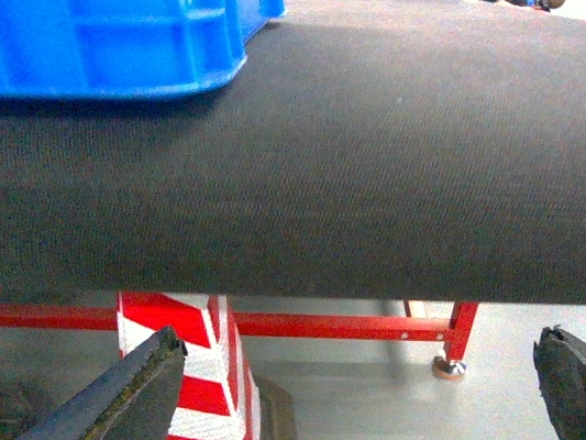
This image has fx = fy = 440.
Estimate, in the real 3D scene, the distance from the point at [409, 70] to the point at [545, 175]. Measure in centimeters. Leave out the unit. 11.3
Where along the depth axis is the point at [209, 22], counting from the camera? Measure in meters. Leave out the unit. 0.178
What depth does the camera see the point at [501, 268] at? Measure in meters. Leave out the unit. 0.167
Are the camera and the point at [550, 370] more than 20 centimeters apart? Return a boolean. False
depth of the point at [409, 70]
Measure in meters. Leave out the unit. 0.249
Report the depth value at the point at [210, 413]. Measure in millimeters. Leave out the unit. 661
